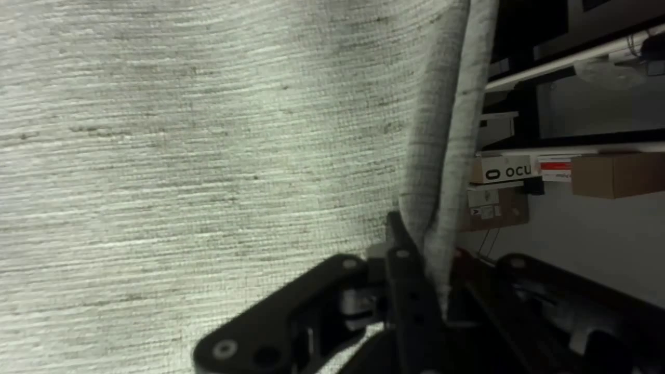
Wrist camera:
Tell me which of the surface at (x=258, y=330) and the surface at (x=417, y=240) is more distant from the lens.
surface at (x=417, y=240)
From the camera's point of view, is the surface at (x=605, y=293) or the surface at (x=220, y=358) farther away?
surface at (x=605, y=293)
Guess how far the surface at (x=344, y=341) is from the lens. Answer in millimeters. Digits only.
119
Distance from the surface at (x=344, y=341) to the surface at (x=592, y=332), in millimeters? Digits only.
68
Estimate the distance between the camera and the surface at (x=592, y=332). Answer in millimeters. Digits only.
101
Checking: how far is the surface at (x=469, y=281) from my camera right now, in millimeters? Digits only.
107
